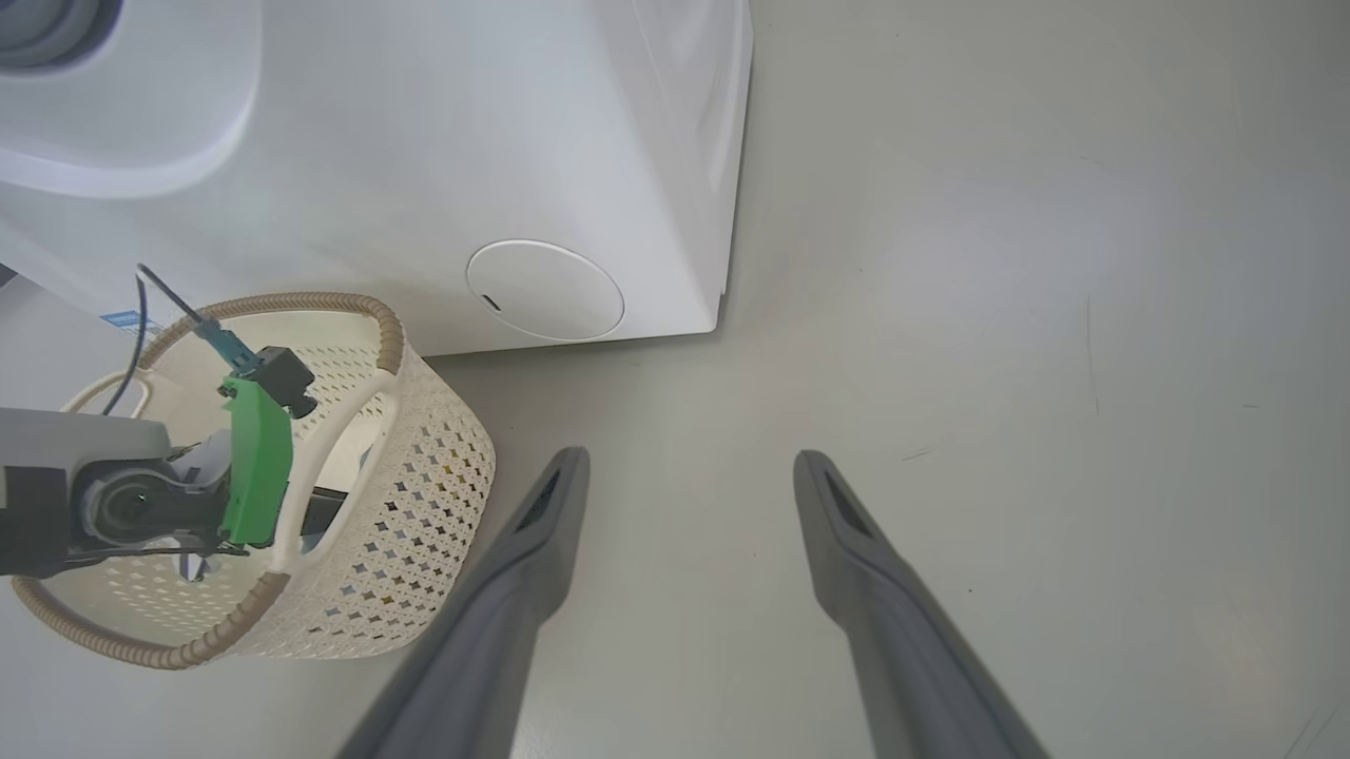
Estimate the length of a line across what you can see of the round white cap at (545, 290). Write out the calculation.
Real size: about 11.2 cm
Edge pixels: (468, 261), (621, 320)
Size in the image = sqrt((621 - 468)^2 + (320 - 261)^2) = 164 px
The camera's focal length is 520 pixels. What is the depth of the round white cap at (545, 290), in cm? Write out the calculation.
Distance from the camera = focal length * real size / size in the image = 520 * 11.2 / 164 = 35.5 cm
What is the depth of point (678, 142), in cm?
29.6
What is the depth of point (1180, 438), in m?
0.272
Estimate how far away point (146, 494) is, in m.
0.235
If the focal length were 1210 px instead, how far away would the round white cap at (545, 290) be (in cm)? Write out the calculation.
Distance from the camera = focal length * real size / size in the image = 1210 * 11.2 / 164 = 82.6 cm
